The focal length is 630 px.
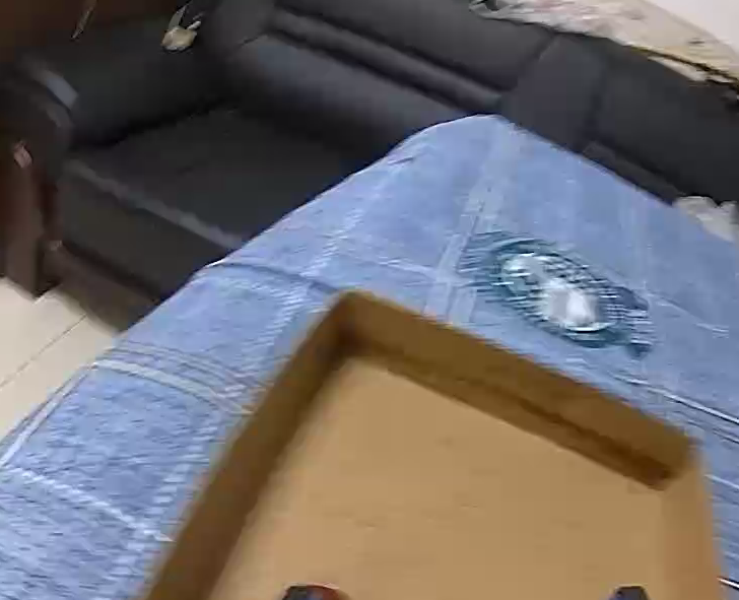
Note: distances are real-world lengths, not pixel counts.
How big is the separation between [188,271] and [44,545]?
3.181 ft

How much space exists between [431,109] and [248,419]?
1239mm

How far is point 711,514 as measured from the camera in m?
0.253

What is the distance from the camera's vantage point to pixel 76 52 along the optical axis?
121.7cm

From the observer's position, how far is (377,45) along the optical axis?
1.387 metres

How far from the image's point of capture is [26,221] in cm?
126.9

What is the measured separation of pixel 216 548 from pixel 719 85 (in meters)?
1.518

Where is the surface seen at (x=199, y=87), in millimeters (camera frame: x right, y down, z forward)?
(-414, -520, 1409)

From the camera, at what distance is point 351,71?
1.395 meters

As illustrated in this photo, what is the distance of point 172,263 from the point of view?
3.709 ft

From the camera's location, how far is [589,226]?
569mm

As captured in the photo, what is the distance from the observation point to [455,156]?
57.9 centimetres

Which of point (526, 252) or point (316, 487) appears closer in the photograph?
point (316, 487)

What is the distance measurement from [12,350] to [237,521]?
127.9cm

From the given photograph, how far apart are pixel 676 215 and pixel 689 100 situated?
748 millimetres

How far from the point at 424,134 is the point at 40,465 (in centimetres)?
49.2

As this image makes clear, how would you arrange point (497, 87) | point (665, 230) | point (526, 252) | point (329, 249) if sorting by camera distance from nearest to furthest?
1. point (329, 249)
2. point (526, 252)
3. point (665, 230)
4. point (497, 87)

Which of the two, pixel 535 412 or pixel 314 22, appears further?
pixel 314 22

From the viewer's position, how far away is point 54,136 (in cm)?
114.2

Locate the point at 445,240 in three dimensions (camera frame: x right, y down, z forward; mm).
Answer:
(53, -44, 449)

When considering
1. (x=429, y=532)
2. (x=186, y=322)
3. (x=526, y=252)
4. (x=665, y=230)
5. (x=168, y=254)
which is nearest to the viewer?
(x=429, y=532)

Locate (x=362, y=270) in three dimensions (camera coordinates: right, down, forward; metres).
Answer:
(-0.004, -0.018, 0.380)

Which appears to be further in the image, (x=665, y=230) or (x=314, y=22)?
(x=314, y=22)
